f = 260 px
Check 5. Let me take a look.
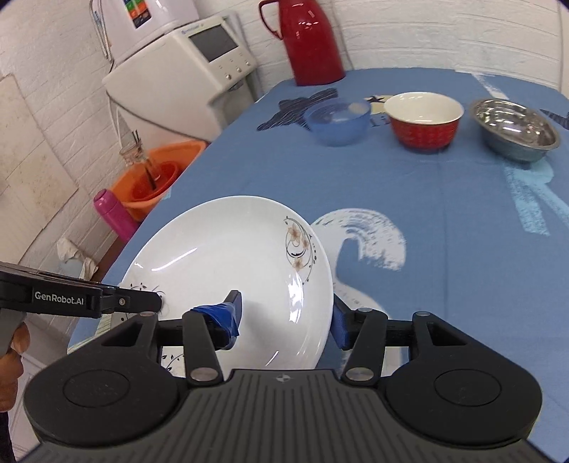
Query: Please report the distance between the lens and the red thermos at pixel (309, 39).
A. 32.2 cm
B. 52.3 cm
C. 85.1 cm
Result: B
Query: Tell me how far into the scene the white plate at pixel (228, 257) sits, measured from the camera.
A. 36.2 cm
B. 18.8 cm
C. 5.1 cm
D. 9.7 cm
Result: B
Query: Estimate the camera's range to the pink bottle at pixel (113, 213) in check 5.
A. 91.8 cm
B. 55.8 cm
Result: B
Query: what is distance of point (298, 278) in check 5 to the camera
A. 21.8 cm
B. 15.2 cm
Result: B
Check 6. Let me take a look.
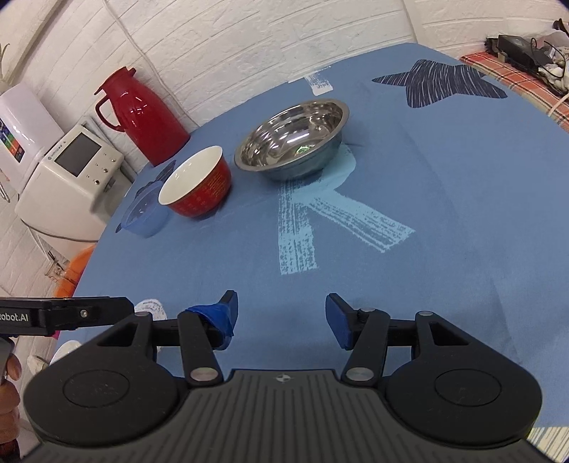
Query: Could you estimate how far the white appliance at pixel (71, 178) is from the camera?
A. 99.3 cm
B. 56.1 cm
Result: B
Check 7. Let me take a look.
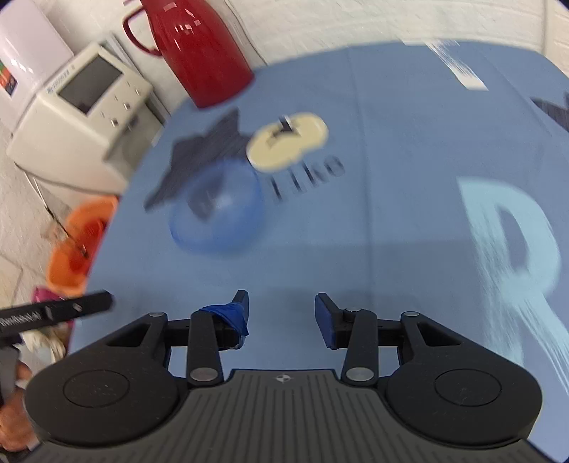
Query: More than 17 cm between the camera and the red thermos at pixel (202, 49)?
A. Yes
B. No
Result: A
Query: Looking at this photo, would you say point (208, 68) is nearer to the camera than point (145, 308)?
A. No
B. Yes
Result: A
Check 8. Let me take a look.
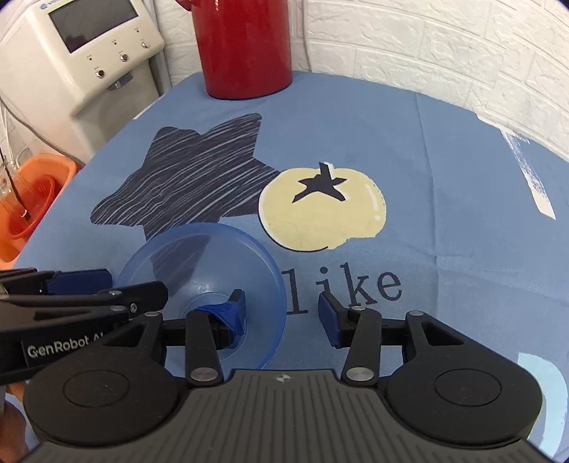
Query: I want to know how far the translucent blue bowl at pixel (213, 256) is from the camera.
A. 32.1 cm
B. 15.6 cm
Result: B
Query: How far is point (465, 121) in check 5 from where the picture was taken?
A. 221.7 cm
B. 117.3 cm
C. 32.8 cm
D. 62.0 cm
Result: C
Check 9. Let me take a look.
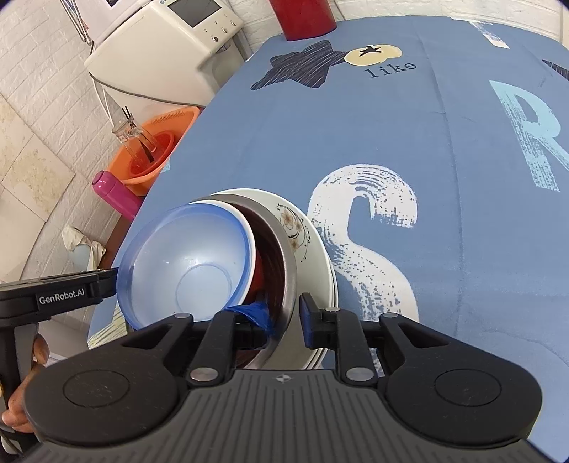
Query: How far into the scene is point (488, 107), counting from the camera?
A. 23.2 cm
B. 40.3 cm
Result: A
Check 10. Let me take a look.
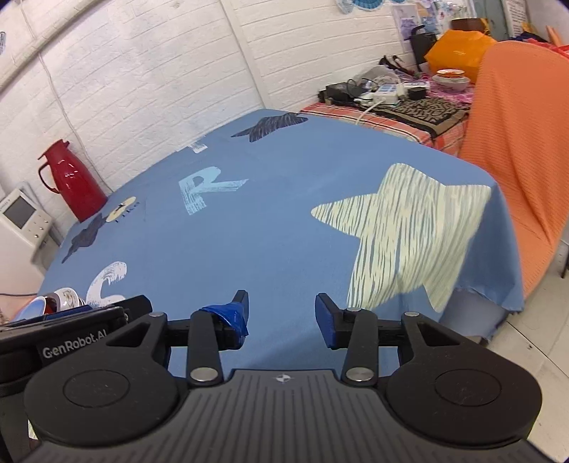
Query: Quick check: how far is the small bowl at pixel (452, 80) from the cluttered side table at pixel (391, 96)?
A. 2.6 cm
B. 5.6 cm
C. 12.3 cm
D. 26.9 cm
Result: D
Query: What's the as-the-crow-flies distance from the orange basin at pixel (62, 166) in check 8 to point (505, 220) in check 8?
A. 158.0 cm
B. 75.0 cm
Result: B
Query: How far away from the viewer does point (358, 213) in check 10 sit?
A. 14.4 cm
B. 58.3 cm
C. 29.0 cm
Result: C
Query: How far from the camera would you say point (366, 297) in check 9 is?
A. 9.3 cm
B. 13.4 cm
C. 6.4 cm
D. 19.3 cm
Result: D
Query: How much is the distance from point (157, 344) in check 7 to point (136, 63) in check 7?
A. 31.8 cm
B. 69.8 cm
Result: B
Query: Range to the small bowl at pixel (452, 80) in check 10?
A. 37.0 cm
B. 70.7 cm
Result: B
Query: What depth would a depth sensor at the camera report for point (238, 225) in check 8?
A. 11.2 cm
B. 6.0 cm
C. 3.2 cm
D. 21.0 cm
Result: D
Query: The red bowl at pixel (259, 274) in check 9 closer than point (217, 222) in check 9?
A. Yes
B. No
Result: A
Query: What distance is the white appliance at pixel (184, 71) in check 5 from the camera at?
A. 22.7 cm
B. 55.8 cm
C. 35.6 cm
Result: B
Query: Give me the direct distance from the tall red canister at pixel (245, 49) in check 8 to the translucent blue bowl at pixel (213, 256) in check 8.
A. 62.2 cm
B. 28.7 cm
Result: B
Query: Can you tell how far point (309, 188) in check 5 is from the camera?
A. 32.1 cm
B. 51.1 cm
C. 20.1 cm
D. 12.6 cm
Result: A
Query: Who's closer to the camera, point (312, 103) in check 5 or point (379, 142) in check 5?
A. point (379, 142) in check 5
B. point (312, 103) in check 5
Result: A
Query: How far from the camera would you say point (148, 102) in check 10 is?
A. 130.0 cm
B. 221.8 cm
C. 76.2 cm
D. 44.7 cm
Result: C
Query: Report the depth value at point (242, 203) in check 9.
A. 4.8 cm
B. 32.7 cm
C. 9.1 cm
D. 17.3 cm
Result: D
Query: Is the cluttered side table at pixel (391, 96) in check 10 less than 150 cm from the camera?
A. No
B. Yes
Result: B
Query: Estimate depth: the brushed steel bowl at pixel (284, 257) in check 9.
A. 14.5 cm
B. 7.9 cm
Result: A
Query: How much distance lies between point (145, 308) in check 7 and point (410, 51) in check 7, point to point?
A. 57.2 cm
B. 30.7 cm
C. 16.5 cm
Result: A
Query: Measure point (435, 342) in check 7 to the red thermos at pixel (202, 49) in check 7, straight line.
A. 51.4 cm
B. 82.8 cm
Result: A
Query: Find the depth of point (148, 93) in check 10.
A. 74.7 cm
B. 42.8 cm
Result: A
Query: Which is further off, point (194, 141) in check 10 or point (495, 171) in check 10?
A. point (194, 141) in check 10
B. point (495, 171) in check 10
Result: A
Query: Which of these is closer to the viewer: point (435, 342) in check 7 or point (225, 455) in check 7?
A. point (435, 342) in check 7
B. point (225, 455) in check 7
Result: B
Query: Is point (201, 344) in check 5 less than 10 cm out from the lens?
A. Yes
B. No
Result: A
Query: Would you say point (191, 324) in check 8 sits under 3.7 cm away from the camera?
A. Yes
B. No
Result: B
